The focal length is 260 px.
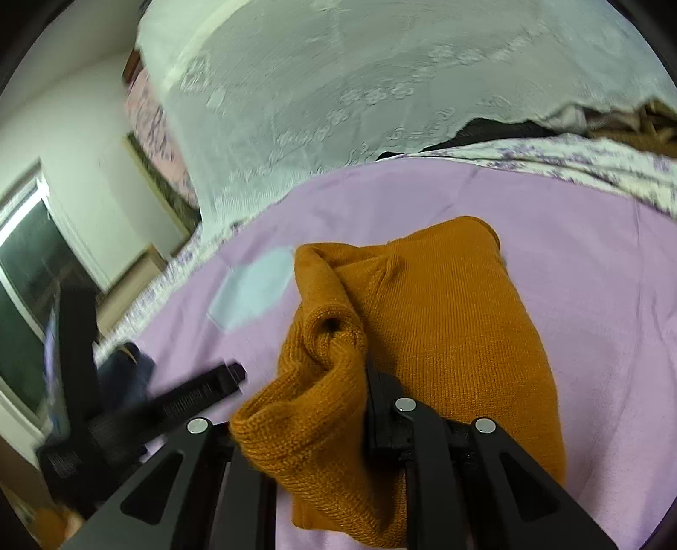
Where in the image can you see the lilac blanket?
[604,297]

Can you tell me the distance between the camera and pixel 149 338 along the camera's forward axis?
42.0 cm

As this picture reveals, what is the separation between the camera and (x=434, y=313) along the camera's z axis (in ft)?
0.45

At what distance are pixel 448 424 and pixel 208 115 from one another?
0.92 meters

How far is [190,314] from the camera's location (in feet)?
1.30

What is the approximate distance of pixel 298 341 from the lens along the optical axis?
106mm

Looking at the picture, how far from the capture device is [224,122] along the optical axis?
649mm

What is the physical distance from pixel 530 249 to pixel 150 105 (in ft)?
5.34

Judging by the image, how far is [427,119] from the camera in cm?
47.2

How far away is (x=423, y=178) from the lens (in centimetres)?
36.8

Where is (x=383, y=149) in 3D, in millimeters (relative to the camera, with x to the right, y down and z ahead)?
(105, -300, 572)

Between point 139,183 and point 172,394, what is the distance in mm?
1674

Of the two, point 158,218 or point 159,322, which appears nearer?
point 159,322

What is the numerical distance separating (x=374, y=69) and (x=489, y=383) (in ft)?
1.96

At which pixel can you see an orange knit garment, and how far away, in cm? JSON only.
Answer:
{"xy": [446, 305], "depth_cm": 13.8}

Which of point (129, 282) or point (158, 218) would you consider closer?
point (129, 282)

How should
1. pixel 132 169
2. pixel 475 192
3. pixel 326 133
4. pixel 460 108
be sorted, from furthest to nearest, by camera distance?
1. pixel 132 169
2. pixel 326 133
3. pixel 460 108
4. pixel 475 192

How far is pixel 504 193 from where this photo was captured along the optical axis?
10.74 inches

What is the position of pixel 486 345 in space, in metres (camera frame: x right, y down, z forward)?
(0.072, 0.034, 0.110)
